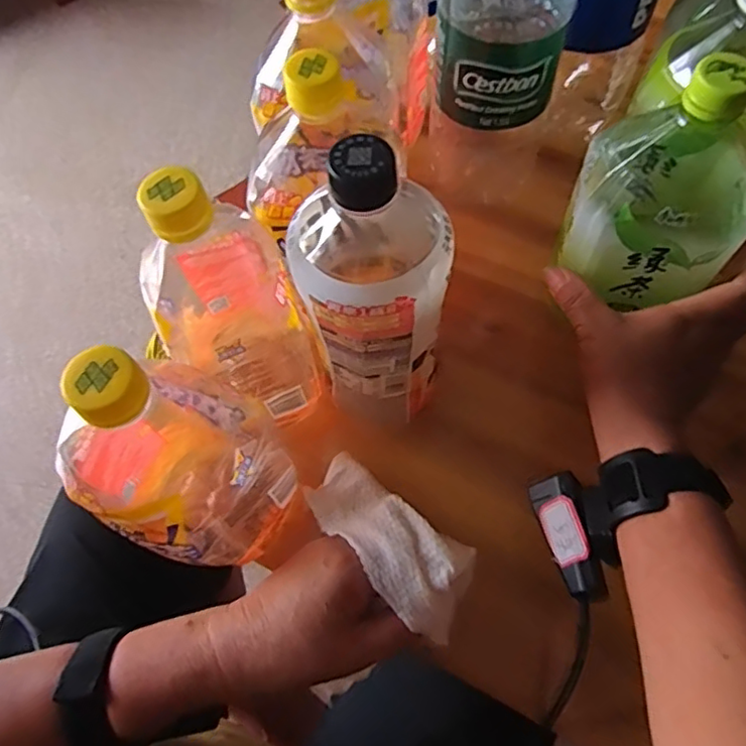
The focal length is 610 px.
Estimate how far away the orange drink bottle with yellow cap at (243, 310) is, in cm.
36.7
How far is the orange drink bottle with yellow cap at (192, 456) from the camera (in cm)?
33.0
